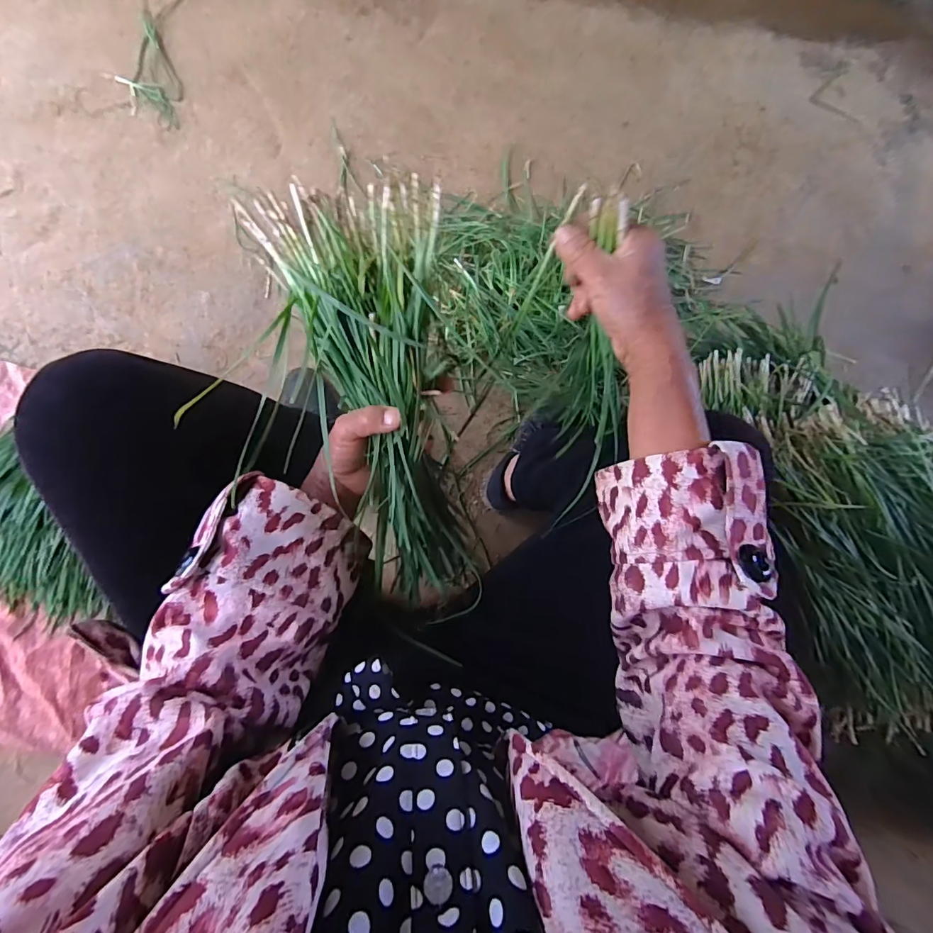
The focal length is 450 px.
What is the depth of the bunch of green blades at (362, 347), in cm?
40.2
